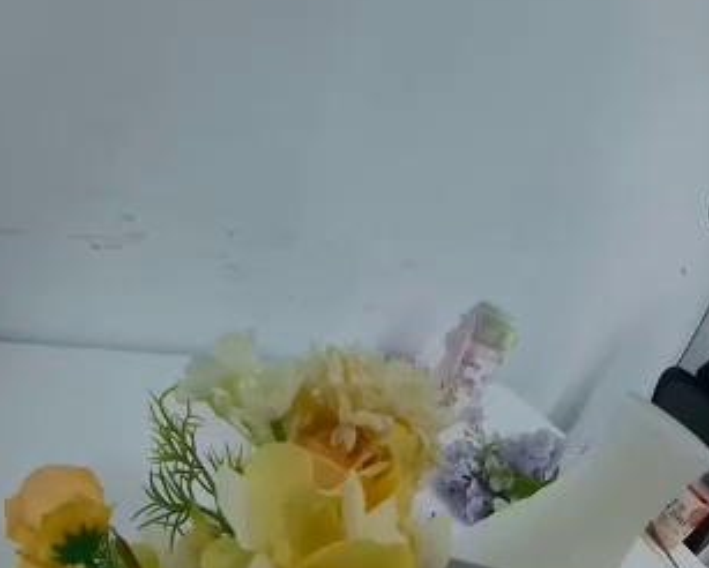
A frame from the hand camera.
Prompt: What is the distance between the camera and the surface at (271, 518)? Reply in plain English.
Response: I'd say 0.064 meters.

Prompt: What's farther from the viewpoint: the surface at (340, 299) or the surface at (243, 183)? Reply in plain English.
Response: The more distant is the surface at (340, 299).

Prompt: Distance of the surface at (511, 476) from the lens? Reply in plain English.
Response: It's 0.292 meters away.

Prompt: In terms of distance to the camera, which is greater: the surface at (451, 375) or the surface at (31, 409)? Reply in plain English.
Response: The surface at (451, 375) is the farther one.

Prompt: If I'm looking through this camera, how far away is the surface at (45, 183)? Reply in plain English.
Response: Roughly 0.281 meters.

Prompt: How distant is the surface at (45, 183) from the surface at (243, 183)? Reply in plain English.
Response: Roughly 0.207 meters.

